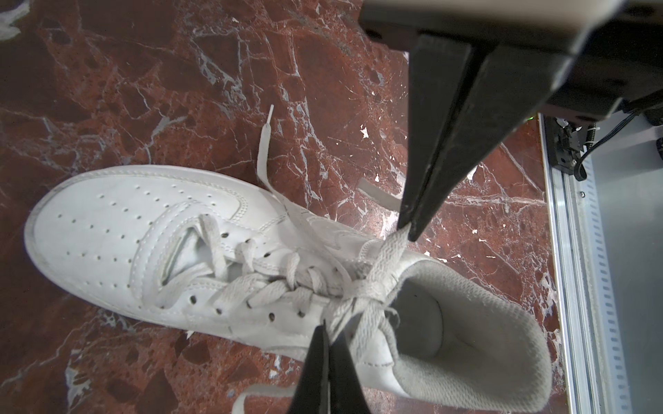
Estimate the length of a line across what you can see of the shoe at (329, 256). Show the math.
Physical size ~ 25.4 cm
Edges: (67, 180), (531, 315)
Size in the image = sqrt((531 - 67)**2 + (315 - 180)**2) = 483 px
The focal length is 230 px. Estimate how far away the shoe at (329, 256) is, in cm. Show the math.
Distance = focal length * physical size / size in the image = 230 * 25.4 / 483 = 12.1 cm
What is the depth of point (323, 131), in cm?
24.0
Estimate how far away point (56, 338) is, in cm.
14.4
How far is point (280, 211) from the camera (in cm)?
14.9
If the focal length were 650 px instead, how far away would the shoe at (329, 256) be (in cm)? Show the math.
Distance = focal length * physical size / size in the image = 650 * 25.4 / 483 = 34.2 cm
